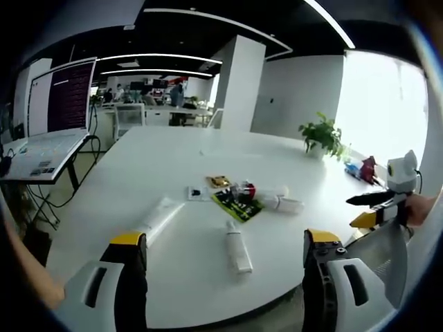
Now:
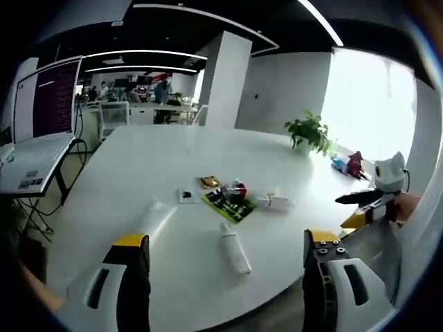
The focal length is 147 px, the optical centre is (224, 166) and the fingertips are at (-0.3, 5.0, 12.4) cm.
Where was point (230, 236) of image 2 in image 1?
[234, 234]
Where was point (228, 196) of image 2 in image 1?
[237, 195]
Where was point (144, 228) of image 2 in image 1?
[150, 222]
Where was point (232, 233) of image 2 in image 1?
[236, 231]
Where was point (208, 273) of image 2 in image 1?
[209, 270]
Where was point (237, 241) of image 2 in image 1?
[241, 239]
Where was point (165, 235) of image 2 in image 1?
[170, 231]
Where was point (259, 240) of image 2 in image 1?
[265, 240]
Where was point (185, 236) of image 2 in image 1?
[190, 233]
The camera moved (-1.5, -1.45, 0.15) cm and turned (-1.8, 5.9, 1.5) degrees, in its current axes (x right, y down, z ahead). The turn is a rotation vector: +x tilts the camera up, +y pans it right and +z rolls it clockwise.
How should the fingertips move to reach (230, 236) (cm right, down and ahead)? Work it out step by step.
Match in image 1: (234, 234)
Lens distortion: small
Without the rotation = (234, 234) rotated by (1.8, -5.9, -1.5) degrees = (221, 228)
Shift in x = 221 − 230 = -9 px, too small to triangulate
Estimated depth ≈ 25.2 cm
Right of the camera ≈ 1.1 cm
Down from the camera ≈ 13.1 cm
From the fingertips = (right, down, depth) − fingertips = (1.1, 13.1, 25.2) − (-0.3, 5.0, 12.4) = (1.4, 8.1, 12.8) cm
Between the fingers? no
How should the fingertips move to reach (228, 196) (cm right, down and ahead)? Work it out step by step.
Match in image 1: (237, 195)
Lens distortion: small
Without the rotation = (237, 195) rotated by (1.8, -5.9, -1.5) degrees = (222, 190)
Shift in x = 222 − 228 = -6 px, too small to triangulate
Estimated depth ≈ 38.5 cm
Right of the camera ≈ 1.0 cm
Down from the camera ≈ 8.0 cm
From the fingertips = (right, down, depth) − fingertips = (1.0, 8.0, 38.5) − (-0.3, 5.0, 12.4) = (1.3, 3.0, 26.1) cm
Between the fingers? no
